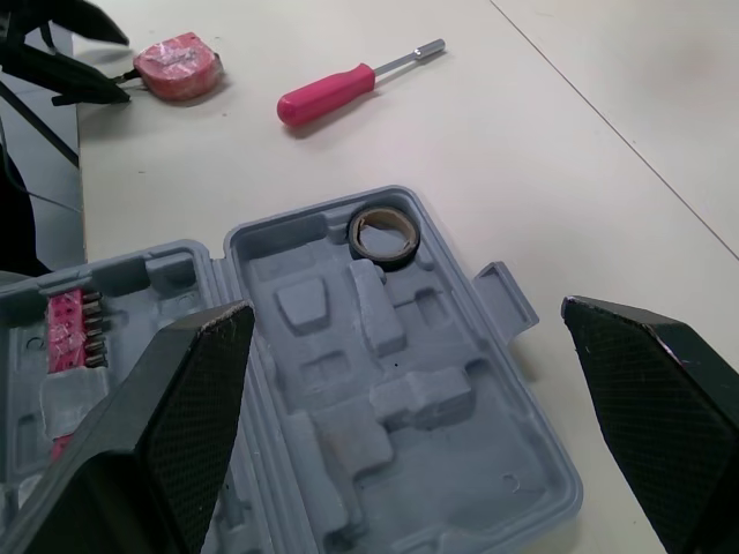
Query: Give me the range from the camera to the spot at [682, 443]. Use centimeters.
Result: 6.5cm
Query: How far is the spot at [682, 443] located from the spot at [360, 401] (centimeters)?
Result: 17.0cm
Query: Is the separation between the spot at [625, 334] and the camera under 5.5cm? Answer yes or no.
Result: no
